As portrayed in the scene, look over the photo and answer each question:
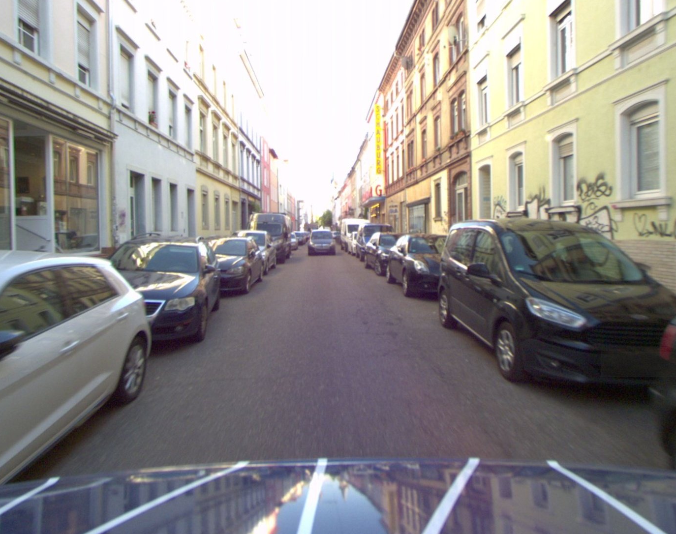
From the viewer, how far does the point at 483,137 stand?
16.7m

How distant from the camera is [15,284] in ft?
10.1

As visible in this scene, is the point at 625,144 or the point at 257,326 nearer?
the point at 257,326

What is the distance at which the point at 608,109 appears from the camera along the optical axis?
9365 millimetres

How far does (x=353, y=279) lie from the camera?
14.9m

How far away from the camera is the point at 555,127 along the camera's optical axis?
11537 millimetres

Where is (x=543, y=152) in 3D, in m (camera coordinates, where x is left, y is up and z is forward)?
(-5.58, 3.14, 12.17)

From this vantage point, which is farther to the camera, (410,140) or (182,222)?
(410,140)

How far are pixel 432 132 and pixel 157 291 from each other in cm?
2087

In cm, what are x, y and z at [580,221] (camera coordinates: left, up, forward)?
(-567, 109, 1062)

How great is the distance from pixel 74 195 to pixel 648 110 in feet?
44.4

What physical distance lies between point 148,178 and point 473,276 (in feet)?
41.4

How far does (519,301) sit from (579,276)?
6.97ft

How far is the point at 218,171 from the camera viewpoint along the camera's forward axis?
24.9 metres

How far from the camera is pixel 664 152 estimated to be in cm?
790

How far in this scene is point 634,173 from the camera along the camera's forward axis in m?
9.02

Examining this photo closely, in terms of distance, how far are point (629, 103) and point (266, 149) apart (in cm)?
4300

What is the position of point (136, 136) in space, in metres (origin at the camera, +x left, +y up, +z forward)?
(6.33, 4.09, 13.57)

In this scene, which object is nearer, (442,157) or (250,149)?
(442,157)

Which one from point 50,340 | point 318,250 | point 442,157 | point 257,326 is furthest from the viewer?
point 318,250

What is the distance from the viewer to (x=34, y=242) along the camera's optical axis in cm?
947

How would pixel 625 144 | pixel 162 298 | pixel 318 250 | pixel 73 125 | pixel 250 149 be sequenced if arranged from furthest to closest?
pixel 250 149 → pixel 318 250 → pixel 73 125 → pixel 625 144 → pixel 162 298

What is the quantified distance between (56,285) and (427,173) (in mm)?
23775
